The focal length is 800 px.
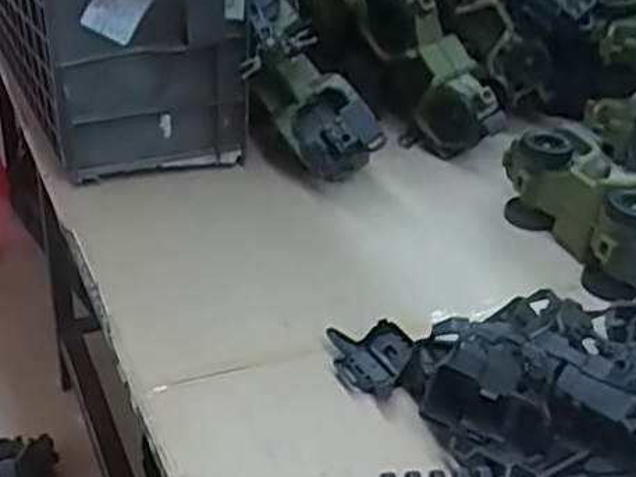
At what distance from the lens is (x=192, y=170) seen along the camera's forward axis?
2.491ft

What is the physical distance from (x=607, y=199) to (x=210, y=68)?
35.2 centimetres

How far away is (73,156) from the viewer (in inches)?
27.01

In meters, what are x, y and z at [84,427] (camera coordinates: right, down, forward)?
(-0.410, 0.332, 1.394)

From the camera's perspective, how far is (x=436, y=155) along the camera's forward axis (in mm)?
846

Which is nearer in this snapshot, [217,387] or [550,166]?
[217,387]

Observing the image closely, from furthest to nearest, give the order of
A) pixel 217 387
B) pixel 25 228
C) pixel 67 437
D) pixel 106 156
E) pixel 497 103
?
pixel 25 228, pixel 67 437, pixel 497 103, pixel 106 156, pixel 217 387

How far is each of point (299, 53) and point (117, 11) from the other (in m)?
0.19

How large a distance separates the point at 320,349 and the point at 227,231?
0.30m

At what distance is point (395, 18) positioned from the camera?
0.85 meters

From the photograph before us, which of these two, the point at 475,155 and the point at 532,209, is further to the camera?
the point at 475,155

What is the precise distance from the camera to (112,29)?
26.73 inches

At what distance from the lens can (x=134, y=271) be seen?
0.83m

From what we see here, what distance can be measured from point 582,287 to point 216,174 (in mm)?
350

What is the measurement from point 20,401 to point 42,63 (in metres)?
1.01

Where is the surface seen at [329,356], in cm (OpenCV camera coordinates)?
(0.7, 7.8, 53.0)

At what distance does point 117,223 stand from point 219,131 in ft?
0.43

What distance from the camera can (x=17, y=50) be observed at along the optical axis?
79.7 cm

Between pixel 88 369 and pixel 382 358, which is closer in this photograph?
pixel 382 358

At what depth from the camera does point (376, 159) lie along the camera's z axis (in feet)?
2.69

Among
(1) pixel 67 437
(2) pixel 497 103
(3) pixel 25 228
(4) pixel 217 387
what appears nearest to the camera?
(4) pixel 217 387

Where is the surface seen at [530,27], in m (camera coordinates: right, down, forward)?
(0.234, -0.233, 0.891)

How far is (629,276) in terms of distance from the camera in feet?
1.99
